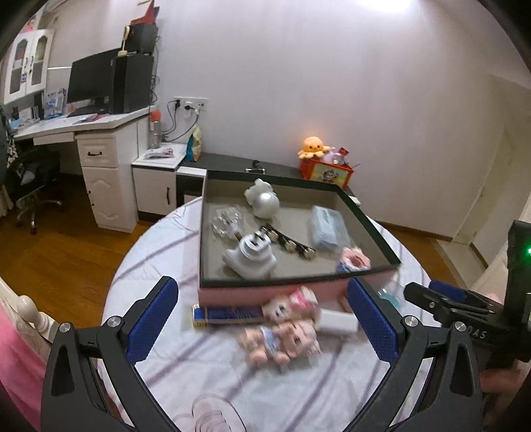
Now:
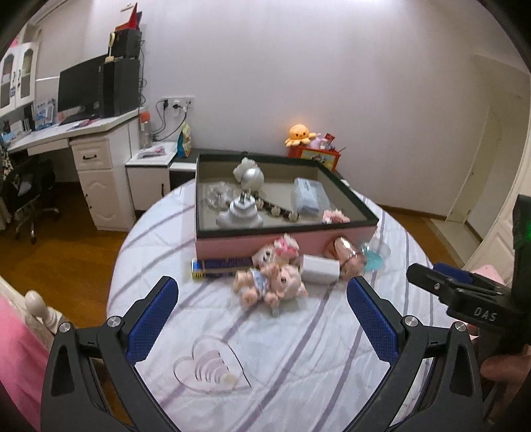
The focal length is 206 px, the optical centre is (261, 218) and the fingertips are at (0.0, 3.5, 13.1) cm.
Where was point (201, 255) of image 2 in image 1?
[204, 301]
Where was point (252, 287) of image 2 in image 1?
[261, 346]
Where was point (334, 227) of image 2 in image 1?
[355, 274]
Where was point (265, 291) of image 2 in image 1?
[275, 351]
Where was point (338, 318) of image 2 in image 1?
[349, 374]
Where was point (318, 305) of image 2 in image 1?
[329, 361]
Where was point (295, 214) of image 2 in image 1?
[311, 251]
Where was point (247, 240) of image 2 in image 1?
[258, 291]
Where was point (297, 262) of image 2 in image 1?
[312, 314]
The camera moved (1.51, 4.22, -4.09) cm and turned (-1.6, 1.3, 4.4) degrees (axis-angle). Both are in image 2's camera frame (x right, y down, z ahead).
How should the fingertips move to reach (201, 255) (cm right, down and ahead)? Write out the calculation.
In image 1: (204, 301)
Lens distortion: too large to triangulate
Depth: about 23.7 cm
Right of the camera: about -7.2 cm
Down from the camera: about 4.3 cm
From the fingertips = (right, down, depth) - fingertips = (-7.2, 4.3, 23.7) - (0.0, 3.5, 13.1) = (-7.2, 0.8, 10.6) cm
Would the fingertips close on that exact spot? no
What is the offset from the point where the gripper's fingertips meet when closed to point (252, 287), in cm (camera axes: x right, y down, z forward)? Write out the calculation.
In image 1: (261, 346)
Lens distortion: too large to triangulate
Depth: about 20.8 cm
Right of the camera: about -0.9 cm
Down from the camera: about 7.2 cm
From the fingertips = (right, down, depth) - fingertips = (-0.9, 7.2, 20.8) - (0.0, 3.5, 13.1) = (-0.9, 3.7, 7.7) cm
Would the fingertips close on that exact spot? no
